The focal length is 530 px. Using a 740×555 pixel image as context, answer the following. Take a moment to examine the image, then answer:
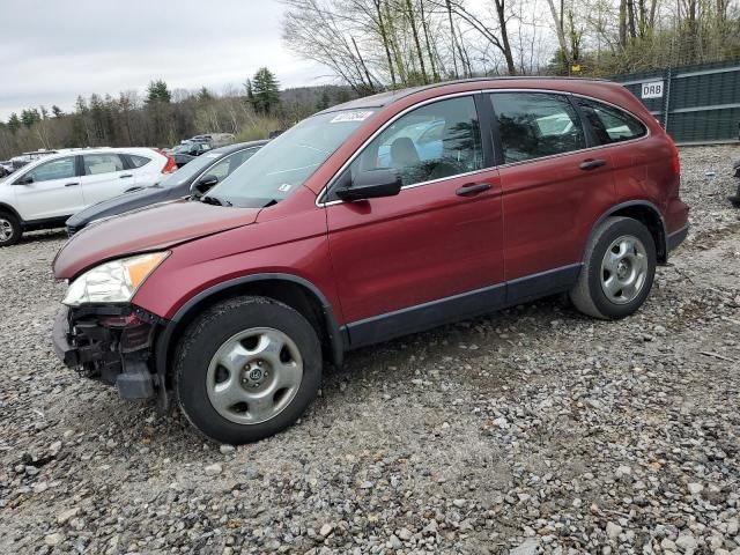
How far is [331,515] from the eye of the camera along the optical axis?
7.82 ft

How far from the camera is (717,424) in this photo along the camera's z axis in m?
2.74

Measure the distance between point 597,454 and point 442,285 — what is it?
127cm

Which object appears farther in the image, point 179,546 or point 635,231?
point 635,231

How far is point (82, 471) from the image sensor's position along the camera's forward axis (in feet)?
9.31

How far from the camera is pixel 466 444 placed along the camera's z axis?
9.12 feet

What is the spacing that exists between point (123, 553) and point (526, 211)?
2.92 metres

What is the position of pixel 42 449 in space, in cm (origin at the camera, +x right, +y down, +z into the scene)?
(-189, 99, 307)

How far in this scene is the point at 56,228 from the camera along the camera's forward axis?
446 inches

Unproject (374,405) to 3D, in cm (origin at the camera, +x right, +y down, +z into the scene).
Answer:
(2, 78, 324)

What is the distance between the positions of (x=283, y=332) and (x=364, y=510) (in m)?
0.98

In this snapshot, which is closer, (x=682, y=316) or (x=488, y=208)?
(x=488, y=208)

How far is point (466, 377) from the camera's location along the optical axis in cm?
346

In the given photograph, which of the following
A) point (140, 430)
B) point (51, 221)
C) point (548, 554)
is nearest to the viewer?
point (548, 554)

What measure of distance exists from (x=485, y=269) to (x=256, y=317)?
1.53 metres

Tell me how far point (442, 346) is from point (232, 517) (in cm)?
199

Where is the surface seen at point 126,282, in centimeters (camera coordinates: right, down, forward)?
(-119, 3, 261)

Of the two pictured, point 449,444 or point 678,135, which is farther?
point 678,135

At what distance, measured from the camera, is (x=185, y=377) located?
2.65m

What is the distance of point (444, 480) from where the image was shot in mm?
2535

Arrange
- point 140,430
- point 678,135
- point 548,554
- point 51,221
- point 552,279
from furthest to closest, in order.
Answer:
point 678,135
point 51,221
point 552,279
point 140,430
point 548,554

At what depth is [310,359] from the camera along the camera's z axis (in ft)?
9.68

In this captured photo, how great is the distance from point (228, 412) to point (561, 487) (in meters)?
1.68
